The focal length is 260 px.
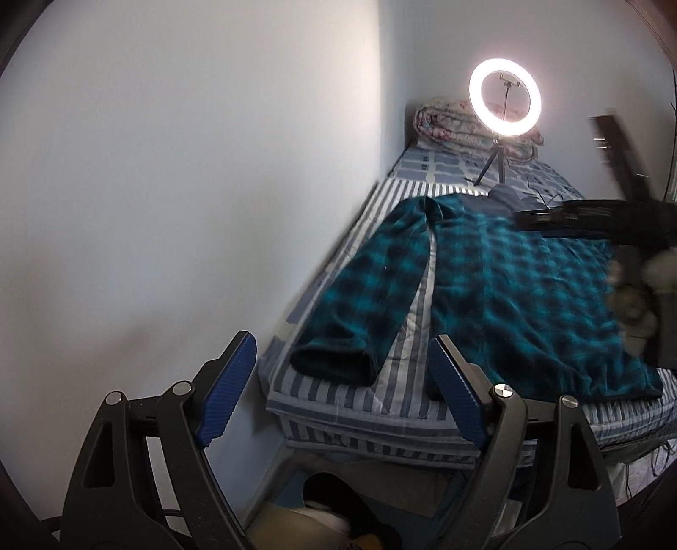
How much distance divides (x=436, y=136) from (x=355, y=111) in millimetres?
860

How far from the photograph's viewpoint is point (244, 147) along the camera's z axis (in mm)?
244

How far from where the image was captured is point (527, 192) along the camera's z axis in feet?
2.58

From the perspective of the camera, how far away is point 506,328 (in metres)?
0.32

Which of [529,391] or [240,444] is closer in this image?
[529,391]

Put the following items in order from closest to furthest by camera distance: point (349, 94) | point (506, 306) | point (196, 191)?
point (196, 191)
point (506, 306)
point (349, 94)

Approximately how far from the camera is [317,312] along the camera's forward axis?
36.9cm

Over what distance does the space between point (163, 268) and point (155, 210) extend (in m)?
0.05

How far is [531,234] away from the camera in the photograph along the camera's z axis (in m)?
0.53

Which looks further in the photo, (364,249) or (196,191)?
(364,249)

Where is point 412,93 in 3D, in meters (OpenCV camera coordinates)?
(0.435, -1.057, 1.273)

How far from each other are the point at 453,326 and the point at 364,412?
17.1cm

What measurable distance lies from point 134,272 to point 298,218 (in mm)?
264

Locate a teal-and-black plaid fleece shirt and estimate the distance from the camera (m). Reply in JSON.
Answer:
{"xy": [521, 292], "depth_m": 0.381}

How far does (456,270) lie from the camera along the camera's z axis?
43.9 cm

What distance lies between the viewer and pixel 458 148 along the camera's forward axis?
117.4cm

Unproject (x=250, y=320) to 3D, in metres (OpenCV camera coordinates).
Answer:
(-0.113, 0.065, 0.314)

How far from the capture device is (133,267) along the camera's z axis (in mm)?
152

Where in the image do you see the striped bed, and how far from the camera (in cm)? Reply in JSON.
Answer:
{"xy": [364, 406], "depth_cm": 27.0}
